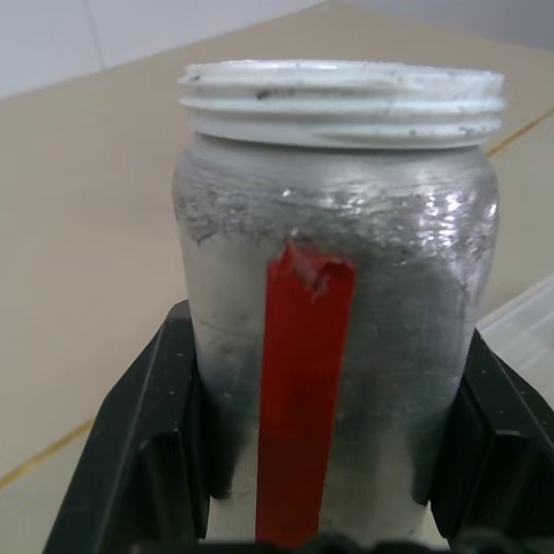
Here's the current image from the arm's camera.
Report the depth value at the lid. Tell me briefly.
Somewhere near 0.054 metres.

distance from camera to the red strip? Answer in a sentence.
It's 0.060 metres away.

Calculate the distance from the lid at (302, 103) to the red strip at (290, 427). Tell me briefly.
Best guess: 0.041 metres.

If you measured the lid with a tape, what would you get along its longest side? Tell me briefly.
Roughly 0.042 metres.

